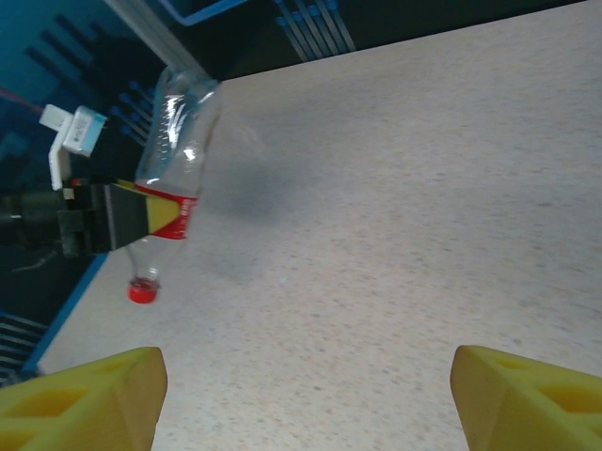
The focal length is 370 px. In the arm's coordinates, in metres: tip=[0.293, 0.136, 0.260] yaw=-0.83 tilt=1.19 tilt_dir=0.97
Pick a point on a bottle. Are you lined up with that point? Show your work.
Bottle: pixel (186, 96)
Spot straight below the gripper: below the image
Offset right in the image: about -0.144 m
Offset up in the image: about 0.282 m
Image right, in the arm's axes = (cos(yaw), sin(yaw)) = (cos(-0.83), sin(-0.83)) = (0.675, -0.738)
Image up, in the arm's axes = (-sin(yaw), cos(yaw)) = (0.738, 0.675)
Move = offset right * image right + offset up * image up = -0.144 * (0.675, -0.738) + 0.282 * (0.738, 0.675) = (0.111, 0.297) m
Target = tip + move = (0.293, 0.136) + (0.111, 0.297) = (0.404, 0.433) m
Length of the move = sqrt(0.111^2 + 0.297^2) = 0.317 m
Lined up (within 0.02 m)? 0.317 >= 0.02, so no
